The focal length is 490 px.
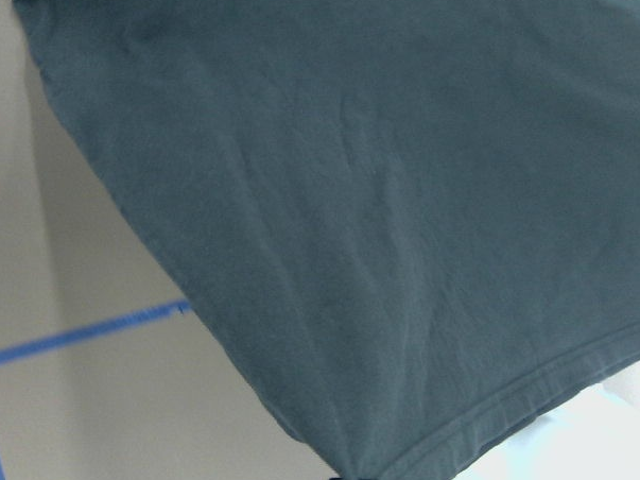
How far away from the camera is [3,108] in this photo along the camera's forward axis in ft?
1.08

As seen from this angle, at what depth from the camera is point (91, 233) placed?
0.34 metres

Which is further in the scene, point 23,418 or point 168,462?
point 168,462

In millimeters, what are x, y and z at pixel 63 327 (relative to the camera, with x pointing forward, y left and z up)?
(336, 175, -60)

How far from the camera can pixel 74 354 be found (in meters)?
0.34

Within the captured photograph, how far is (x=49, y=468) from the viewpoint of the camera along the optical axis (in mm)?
326

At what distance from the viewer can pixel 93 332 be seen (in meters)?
0.34

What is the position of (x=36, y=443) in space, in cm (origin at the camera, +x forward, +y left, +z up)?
(32.4, 18.7, -13.4)

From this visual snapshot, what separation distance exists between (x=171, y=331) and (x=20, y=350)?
9.6 cm

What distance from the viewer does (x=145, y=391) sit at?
0.35 meters

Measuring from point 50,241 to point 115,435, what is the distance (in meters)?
0.14

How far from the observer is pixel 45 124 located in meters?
0.34

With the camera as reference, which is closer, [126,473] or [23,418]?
[23,418]

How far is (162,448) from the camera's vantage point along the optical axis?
35.1cm

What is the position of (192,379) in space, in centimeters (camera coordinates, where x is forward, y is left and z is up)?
(35.7, 9.2, -10.1)

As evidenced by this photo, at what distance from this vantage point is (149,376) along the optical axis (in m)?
0.35

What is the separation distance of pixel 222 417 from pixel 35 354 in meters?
0.14

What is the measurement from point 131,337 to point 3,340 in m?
0.08

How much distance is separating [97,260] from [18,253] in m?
0.05

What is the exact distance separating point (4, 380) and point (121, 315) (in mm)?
81
